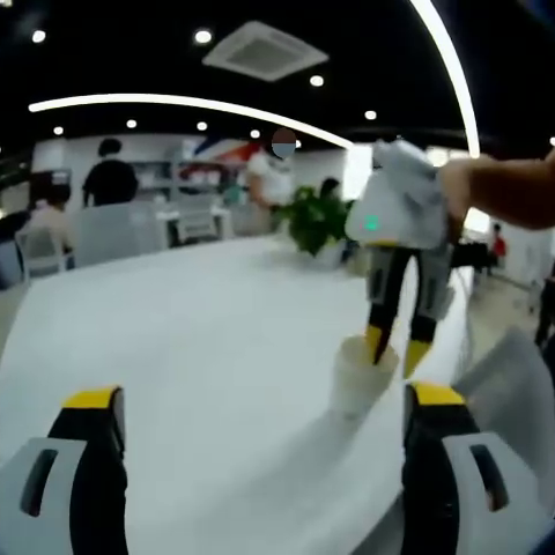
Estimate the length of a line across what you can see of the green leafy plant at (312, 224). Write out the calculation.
Actual size ~ 21.0 cm
Endpoints: (303, 251), (322, 197)
Size in the image = sqrt((322 - 303)**2 + (251 - 197)**2) = 57 px
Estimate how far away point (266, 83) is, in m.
3.028
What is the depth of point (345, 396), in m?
0.245
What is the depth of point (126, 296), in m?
0.646
